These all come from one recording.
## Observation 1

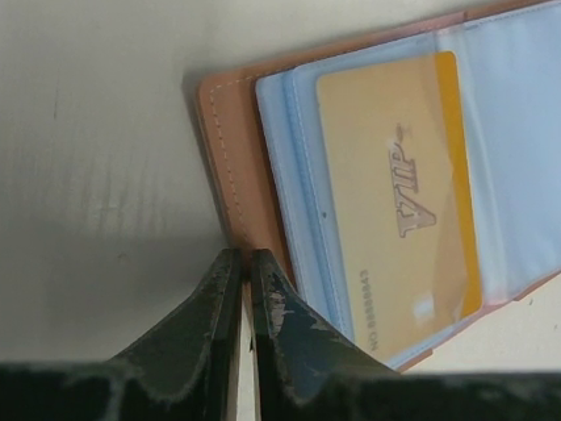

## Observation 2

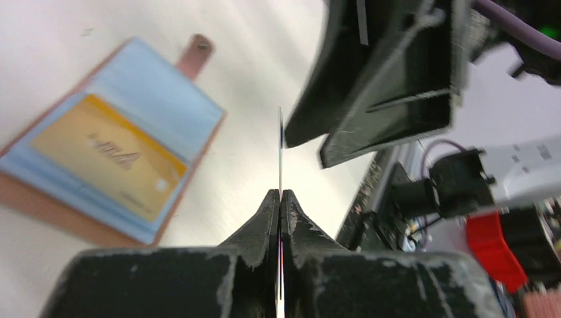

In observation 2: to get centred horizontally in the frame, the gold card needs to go right.
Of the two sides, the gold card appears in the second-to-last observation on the right.
